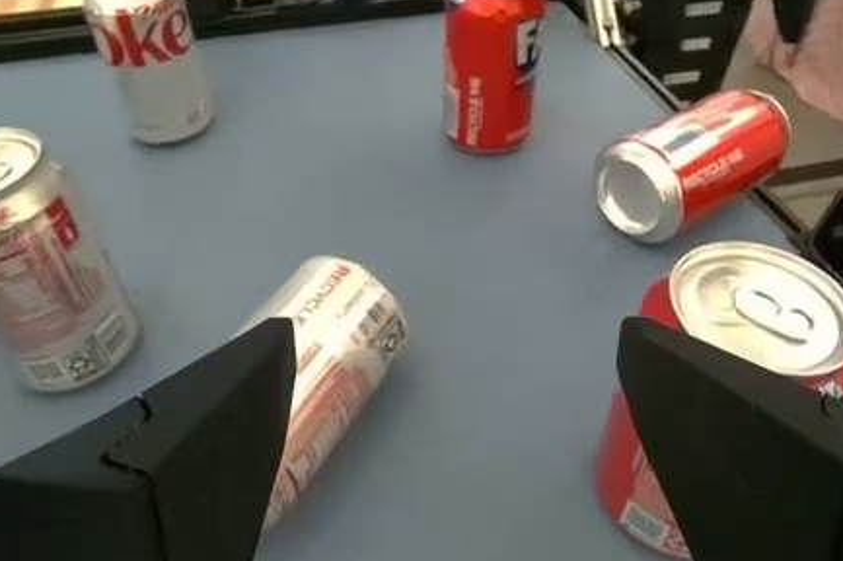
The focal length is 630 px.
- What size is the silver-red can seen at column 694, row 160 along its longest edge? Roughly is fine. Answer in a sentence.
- I'd guess 119 mm.
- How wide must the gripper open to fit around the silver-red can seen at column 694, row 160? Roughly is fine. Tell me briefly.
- Maybe 57 mm.
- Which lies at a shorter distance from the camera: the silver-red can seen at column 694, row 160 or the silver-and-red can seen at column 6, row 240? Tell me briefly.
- The silver-and-red can, it seems.
